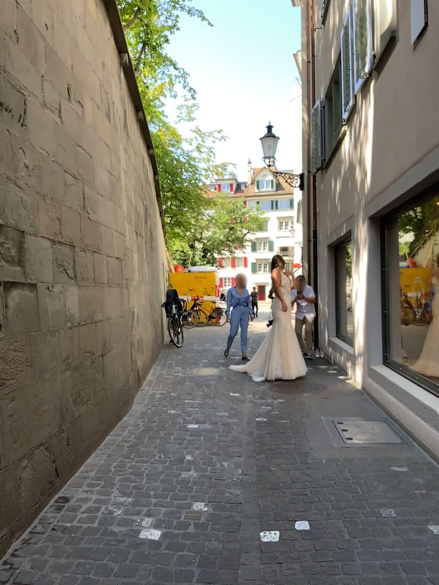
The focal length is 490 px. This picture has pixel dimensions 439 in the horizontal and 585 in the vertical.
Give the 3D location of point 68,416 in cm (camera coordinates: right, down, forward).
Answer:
(-104, 86, 338)

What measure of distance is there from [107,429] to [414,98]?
3722 mm

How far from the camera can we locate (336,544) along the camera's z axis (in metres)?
2.47

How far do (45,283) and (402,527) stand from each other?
2.50 metres

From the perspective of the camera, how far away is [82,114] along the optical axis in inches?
167

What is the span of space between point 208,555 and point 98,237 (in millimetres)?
2908

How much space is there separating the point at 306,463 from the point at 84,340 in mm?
1914

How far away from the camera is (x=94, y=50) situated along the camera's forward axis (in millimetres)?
4961

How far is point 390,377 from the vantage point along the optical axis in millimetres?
4605

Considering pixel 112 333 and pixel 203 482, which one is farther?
pixel 112 333

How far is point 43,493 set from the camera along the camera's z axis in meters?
2.92

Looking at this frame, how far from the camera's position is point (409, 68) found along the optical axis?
12.7 feet

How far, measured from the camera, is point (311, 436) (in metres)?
4.15

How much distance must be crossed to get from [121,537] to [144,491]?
0.55 metres

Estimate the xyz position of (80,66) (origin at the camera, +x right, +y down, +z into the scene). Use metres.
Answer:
(-1.22, -1.95, 4.27)

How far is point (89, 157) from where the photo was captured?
4.36 m

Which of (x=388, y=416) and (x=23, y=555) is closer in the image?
(x=23, y=555)

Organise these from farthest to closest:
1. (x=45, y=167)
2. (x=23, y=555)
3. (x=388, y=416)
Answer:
(x=388, y=416)
(x=45, y=167)
(x=23, y=555)

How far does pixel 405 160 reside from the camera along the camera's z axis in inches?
161

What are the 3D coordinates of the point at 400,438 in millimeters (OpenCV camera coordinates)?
(1480, 1220, 4047)

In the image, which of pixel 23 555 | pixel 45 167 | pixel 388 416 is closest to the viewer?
pixel 23 555

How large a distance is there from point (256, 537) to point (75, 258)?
7.64 ft
